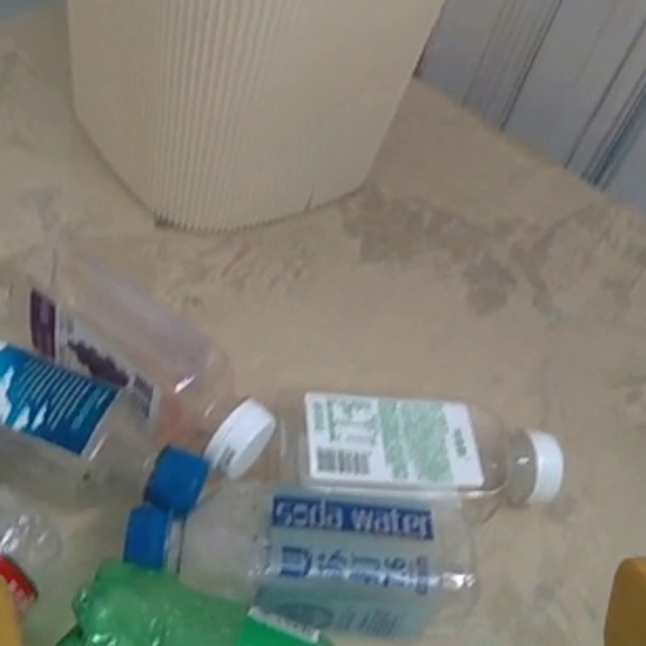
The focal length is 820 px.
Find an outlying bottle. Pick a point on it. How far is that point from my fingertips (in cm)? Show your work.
Where the fingertips would meet: at (304, 599), depth ≈ 9.4 cm
Outlying bottle: at (378, 567), depth ≈ 36.2 cm
Ahead = object depth - fingertip depth = 36.2 - 9.4 = 26.8 cm
Right of the fingertips ≈ 3.5 cm
Down from the fingertips ≈ 8.4 cm
Distance = √(ahead² + right² + down²) = √(26.8² + 3.5² + 8.4²) = 28.3 cm
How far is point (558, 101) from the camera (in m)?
0.769
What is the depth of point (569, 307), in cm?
59.6
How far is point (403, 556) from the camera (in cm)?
36.7
